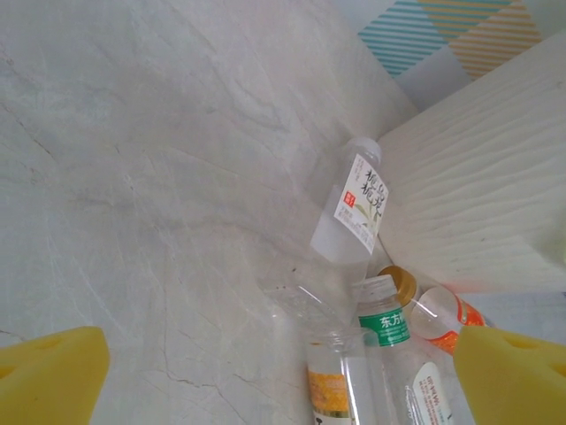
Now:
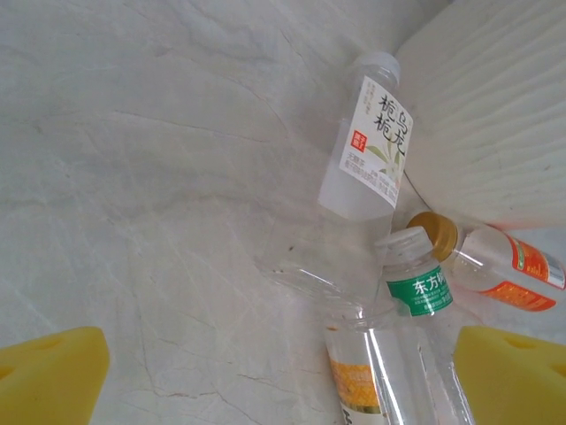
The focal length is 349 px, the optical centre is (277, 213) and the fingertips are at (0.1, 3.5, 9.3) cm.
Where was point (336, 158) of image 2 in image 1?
[329, 211]
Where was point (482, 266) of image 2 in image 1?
[434, 318]
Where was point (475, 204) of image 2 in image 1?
[431, 265]
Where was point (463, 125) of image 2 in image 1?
[425, 200]
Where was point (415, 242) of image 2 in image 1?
[384, 285]
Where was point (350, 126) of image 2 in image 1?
[344, 187]
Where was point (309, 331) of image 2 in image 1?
[293, 349]
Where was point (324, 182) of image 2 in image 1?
[316, 228]
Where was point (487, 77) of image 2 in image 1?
[444, 168]
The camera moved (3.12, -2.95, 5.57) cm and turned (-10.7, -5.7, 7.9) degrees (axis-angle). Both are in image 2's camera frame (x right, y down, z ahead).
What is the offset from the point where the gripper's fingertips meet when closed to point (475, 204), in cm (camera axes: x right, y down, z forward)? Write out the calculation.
In image 1: (431, 265)
Lens distortion: small
Corrected for the turn = (431, 265) rotated by (10.7, 5.7, -7.9) degrees = (475, 175)
Parallax in y = 175 - 204 = -29 px
Pixels from centre = 175 - 213 = -38 px
Depth = (focal length × move down - pixels from centre × move ahead) / parallax = (349 × (-2.95) - (-38) × 5.57) / (-29) = (-1029.55 - (-211.66)) / (-29) = -817.89 / (-29) = 28.2 cm
Right of the camera = (x - centre x) × depth / focal length = (475 - 277) × 28.2 / 349 = 16.0 cm
Down from the camera = (y - centre y) × depth / focal length = (204 - 213) × 28.2 / 349 = -0.7 cm
Offset = (right, down, depth) - fingertips = (16.0, -0.7, 28.2) - (0.1, 3.5, 9.3) = (15.9, -4.2, 18.9) cm
Would the fingertips close on that exact spot? no
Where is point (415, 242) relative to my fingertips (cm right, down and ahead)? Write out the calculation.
In image 1: (384, 285)
Lens distortion: small
Corrected for the turn = (384, 285) rotated by (10.7, 5.7, -7.9) degrees = (426, 202)
Parallax in y = 202 - 242 = -40 px
Pixels from centre = 202 - 213 = -11 px
Depth = (focal length × move down - pixels from centre × move ahead) / parallax = (349 × (-2.95) - (-11) × 5.57) / (-40) = (-1029.55 - (-61.27)) / (-40) = -968.28 / (-40) = 24.2 cm
Right of the camera = (x - centre x) × depth / focal length = (415 - 277) × 24.2 / 349 = 9.6 cm
Down from the camera = (y - centre y) × depth / focal length = (242 - 213) × 24.2 / 349 = 2.0 cm
Offset = (right, down, depth) - fingertips = (9.6, 2.0, 24.2) - (0.1, 3.5, 9.3) = (9.5, -1.5, 14.9) cm
Would the fingertips close on that exact spot? no
